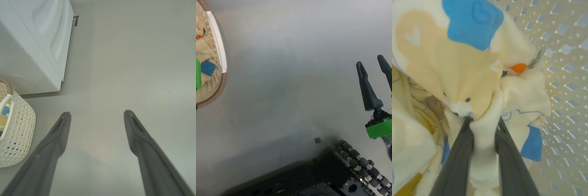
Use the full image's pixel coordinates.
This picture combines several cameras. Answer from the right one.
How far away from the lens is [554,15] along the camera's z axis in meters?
0.188

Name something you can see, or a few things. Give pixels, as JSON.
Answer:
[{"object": "clothes", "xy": [463, 68]}]

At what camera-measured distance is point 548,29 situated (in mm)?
191

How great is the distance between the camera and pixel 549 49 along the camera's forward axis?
0.199m

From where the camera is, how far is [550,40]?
0.196 meters

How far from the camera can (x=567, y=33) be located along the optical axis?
0.646 feet
